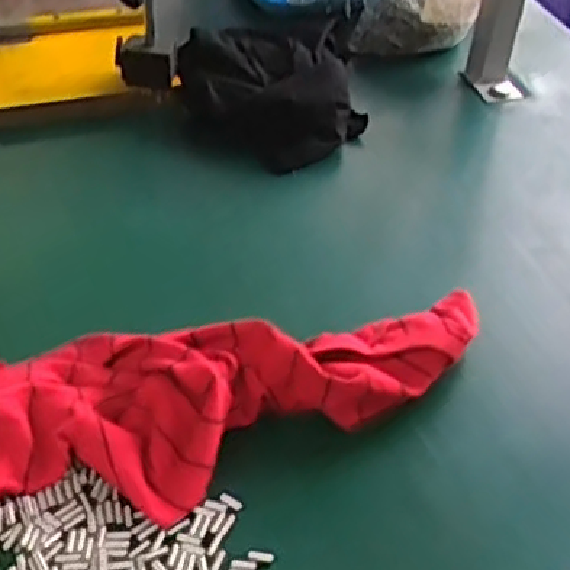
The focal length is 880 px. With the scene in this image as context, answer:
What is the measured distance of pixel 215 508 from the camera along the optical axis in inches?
19.44

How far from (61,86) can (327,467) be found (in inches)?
16.53

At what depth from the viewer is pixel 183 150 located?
73.1 cm

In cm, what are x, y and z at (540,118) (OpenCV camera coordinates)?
(23.7, -15.4, 80.5)

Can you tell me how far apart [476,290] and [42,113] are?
1.274ft

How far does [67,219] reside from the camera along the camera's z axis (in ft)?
2.40

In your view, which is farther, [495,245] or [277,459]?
[495,245]

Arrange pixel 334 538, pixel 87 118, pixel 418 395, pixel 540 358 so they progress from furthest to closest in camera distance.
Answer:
pixel 87 118 → pixel 540 358 → pixel 418 395 → pixel 334 538

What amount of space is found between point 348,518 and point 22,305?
1.186 ft

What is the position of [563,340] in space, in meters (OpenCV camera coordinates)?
(0.193, 0.038, 0.608)

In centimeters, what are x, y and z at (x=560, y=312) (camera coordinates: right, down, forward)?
(19.8, 2.0, 63.2)

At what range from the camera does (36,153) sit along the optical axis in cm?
73.7

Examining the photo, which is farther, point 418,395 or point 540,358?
point 540,358

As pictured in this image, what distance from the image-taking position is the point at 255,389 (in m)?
0.53

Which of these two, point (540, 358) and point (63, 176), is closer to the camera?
point (540, 358)

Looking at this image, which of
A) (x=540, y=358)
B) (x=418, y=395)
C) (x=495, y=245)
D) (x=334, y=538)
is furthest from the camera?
(x=495, y=245)

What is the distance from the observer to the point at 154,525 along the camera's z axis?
0.48 meters

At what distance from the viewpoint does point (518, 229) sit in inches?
27.15

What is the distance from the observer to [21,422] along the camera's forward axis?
1.609 feet

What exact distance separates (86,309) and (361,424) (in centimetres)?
28.1

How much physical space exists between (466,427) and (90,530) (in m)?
0.24

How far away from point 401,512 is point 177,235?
0.31 m

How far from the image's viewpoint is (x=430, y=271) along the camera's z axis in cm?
65.2
